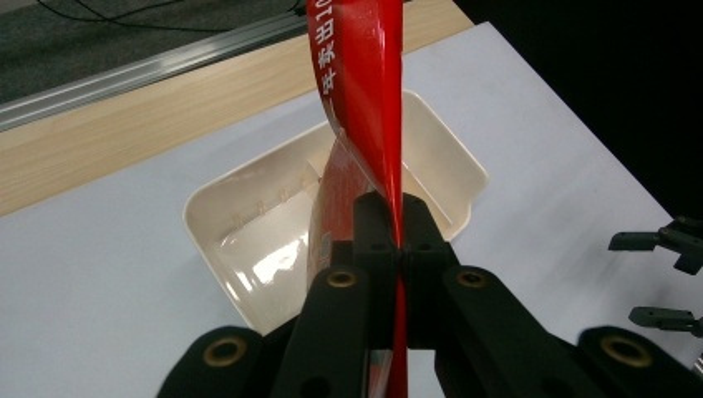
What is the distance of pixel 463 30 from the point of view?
56.4 centimetres

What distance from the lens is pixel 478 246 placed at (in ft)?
1.305

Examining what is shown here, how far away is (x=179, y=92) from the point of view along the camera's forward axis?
16.12 inches

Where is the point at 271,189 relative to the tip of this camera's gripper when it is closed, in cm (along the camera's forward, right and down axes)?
(22.1, -8.4, -1.6)

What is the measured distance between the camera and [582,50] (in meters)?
0.569

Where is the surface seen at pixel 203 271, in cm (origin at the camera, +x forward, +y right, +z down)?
(32.3, -13.4, 6.5)

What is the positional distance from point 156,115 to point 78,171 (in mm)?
95

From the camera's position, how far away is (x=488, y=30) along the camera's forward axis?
0.549 meters

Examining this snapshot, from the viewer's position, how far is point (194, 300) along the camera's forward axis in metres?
0.313

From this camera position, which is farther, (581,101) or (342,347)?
(581,101)

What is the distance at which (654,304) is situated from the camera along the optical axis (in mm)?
424

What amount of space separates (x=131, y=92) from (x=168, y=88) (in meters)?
0.037

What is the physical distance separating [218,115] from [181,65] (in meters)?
0.906

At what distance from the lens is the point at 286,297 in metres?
0.330

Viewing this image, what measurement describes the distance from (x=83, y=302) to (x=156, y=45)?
1155mm

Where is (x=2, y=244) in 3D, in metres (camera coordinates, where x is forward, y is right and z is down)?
(0.298, -0.291, 0.038)

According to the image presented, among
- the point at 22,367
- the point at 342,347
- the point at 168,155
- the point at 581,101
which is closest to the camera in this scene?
the point at 342,347

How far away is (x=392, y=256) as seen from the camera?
0.078m

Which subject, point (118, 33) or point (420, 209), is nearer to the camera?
point (420, 209)

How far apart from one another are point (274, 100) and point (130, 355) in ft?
0.976

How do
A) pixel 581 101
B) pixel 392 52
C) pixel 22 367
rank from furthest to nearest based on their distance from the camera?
1. pixel 581 101
2. pixel 22 367
3. pixel 392 52

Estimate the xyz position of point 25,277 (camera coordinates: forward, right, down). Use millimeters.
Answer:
(293, -267, 64)

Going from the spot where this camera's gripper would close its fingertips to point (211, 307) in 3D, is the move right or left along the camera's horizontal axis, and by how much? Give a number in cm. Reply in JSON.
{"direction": "left", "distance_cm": 13.2}

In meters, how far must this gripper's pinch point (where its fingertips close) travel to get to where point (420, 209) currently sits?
0.018

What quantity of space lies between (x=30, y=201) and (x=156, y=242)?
0.424 ft

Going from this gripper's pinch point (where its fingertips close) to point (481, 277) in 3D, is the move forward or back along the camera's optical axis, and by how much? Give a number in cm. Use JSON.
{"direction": "back", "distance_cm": 4.2}

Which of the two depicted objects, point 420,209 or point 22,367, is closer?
point 420,209
